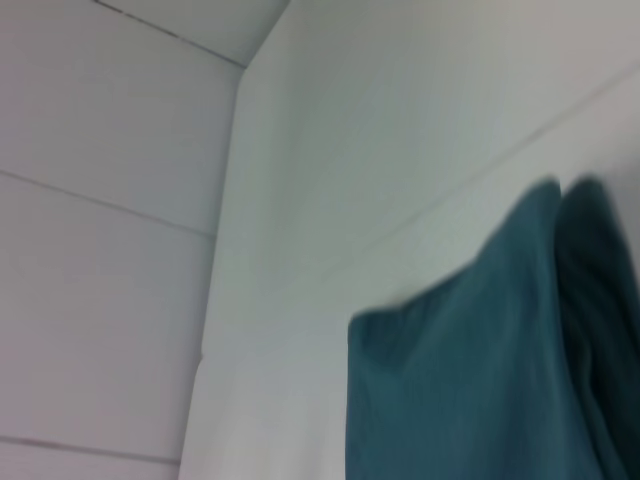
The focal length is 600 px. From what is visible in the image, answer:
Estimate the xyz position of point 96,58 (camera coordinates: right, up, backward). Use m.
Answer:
(-0.410, 0.329, -1.092)

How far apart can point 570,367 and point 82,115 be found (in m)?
0.948

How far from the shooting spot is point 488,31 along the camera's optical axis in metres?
0.516

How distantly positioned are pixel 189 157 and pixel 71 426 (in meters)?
0.499

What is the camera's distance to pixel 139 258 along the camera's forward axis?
1.011m

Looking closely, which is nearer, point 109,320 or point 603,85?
point 603,85

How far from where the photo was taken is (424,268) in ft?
1.651

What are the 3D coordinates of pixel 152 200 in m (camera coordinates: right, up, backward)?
(-0.302, 0.073, -1.057)

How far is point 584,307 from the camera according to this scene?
0.338 meters

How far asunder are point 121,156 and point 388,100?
1.927 feet

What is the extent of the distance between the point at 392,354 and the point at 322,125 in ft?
1.301

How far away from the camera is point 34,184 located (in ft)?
3.177

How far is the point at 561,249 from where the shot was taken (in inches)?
14.42

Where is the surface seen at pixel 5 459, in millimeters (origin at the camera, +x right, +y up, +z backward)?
(-435, -295, -828)

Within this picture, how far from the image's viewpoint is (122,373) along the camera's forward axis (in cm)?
93.7

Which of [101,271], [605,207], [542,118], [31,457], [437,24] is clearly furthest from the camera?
[101,271]

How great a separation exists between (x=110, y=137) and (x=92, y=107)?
0.061 metres

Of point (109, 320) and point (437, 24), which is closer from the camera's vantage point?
point (437, 24)

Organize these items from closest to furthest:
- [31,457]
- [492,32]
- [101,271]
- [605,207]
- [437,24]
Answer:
1. [605,207]
2. [492,32]
3. [437,24]
4. [31,457]
5. [101,271]

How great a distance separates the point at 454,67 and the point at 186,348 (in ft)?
2.150

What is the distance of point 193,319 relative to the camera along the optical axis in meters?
1.019

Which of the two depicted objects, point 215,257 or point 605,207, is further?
point 215,257

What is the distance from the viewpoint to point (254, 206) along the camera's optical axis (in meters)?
0.949
